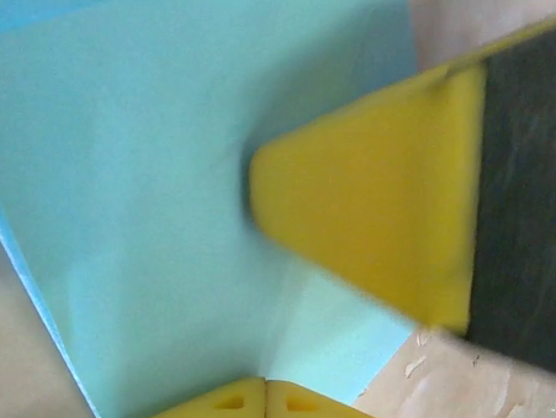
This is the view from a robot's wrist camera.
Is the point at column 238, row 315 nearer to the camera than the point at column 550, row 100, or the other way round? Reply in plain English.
The point at column 550, row 100 is in front.
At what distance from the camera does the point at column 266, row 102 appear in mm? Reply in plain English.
I'd say 87 mm.
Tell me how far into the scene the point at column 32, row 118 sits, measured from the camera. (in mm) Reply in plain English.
The point at column 32, row 118 sits about 60 mm away.
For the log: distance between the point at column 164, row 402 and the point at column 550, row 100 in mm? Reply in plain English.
Best guess: 71 mm.
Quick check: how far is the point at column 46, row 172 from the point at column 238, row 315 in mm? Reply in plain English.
Around 43 mm.
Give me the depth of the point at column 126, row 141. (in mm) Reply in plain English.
69 mm, roughly.
